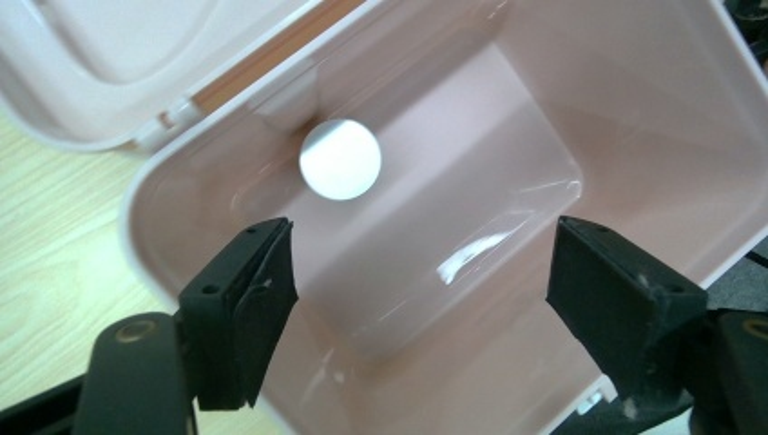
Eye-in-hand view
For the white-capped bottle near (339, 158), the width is 0.040 m.
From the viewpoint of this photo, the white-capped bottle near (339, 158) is 0.195 m away.
